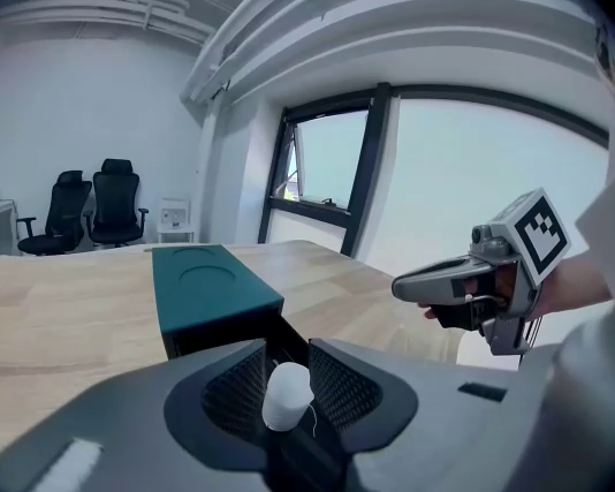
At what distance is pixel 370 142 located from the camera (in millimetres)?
945

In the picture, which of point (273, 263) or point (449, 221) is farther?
point (449, 221)

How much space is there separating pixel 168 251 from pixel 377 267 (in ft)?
3.534

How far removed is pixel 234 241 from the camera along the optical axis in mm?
1534

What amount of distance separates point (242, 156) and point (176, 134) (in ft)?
3.818

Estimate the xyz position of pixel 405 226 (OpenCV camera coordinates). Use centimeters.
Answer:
(57.2, -11.8, 95.1)

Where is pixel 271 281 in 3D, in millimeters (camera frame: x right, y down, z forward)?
(-88, 87, 410)

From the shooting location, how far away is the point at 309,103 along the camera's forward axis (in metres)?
1.269

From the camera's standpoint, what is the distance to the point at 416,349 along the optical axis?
0.262 metres

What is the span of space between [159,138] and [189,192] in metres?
0.778

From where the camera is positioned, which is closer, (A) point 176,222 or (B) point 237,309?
(B) point 237,309

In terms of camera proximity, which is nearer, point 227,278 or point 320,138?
point 227,278

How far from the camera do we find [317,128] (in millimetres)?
1402

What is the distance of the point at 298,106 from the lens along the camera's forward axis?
53.14 inches

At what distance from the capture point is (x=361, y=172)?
997 mm

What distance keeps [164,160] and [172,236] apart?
97.9cm

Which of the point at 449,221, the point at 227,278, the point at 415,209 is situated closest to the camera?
the point at 227,278

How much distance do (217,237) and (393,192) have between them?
5.889 ft

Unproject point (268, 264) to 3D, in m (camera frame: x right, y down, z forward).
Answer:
(-0.116, 0.055, 0.511)

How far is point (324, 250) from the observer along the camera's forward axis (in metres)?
0.825

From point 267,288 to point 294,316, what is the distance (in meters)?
0.095

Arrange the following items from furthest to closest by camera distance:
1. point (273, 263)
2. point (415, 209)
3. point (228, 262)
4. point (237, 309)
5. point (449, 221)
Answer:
1. point (415, 209)
2. point (449, 221)
3. point (273, 263)
4. point (228, 262)
5. point (237, 309)

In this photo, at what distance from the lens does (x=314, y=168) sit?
158.0cm
